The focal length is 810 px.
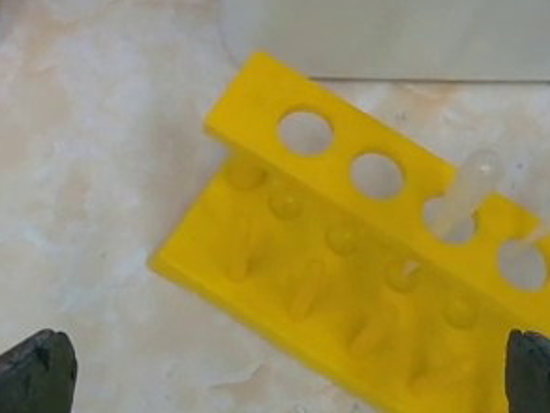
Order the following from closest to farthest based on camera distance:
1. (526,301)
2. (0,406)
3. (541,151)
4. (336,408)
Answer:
1. (0,406)
2. (526,301)
3. (336,408)
4. (541,151)

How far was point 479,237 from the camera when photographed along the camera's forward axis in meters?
0.301

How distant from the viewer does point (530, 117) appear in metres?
0.427

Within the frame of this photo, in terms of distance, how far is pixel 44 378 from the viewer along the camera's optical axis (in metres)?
0.129

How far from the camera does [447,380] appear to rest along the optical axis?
1.173ft

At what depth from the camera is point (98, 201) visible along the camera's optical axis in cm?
38.9

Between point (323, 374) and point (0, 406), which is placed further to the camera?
point (323, 374)

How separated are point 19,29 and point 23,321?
153 millimetres

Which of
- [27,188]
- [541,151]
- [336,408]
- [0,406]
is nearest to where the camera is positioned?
[0,406]

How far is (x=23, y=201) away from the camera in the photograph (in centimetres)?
38.5

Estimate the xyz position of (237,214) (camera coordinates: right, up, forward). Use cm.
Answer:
(-1.7, -0.4, 37.7)

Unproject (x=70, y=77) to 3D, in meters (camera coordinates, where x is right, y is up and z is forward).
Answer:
(-0.102, 0.064, 0.411)

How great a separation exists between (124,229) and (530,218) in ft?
0.609

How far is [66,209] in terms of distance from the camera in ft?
1.266

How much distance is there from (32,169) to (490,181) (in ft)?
0.762

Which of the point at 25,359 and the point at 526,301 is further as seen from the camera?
the point at 526,301

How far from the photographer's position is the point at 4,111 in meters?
0.401

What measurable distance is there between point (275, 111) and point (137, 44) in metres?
0.138

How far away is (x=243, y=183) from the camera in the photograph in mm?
381

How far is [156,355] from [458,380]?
0.447 feet

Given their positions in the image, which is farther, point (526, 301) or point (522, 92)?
point (522, 92)

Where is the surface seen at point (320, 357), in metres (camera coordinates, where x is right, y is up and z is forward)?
(0.020, -0.068, 0.359)

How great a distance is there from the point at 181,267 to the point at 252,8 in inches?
4.68
